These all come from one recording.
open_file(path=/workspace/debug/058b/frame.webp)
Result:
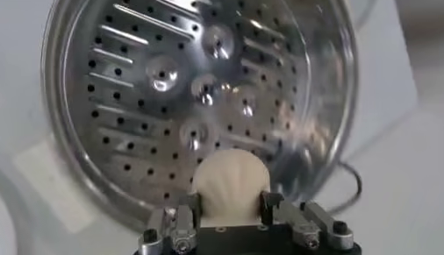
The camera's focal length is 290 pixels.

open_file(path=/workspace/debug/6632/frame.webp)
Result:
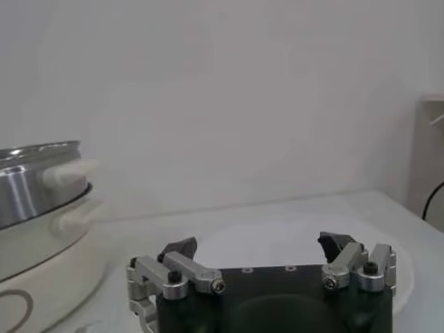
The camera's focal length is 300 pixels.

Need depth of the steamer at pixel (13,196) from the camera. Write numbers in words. Thirty-five centimetres.
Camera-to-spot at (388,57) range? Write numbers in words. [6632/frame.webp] Sixty-three centimetres.
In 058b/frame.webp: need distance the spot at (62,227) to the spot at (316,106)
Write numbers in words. Forty centimetres.
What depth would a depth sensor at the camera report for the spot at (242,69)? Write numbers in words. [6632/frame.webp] Sixty-six centimetres.
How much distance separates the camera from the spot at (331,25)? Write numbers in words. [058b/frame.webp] Thirty centimetres.
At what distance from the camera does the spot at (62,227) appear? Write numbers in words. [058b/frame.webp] Forty-three centimetres.
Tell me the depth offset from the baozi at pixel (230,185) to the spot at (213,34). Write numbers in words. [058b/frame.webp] Nine centimetres.
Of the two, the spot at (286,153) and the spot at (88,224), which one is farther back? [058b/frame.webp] The spot at (88,224).
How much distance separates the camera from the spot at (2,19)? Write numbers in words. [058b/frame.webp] Thirty-six centimetres.
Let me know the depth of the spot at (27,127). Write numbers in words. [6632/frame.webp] Seventy-one centimetres.
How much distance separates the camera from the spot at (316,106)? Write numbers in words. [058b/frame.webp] Thirty-three centimetres.
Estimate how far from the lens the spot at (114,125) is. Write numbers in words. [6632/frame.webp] Seventy centimetres.
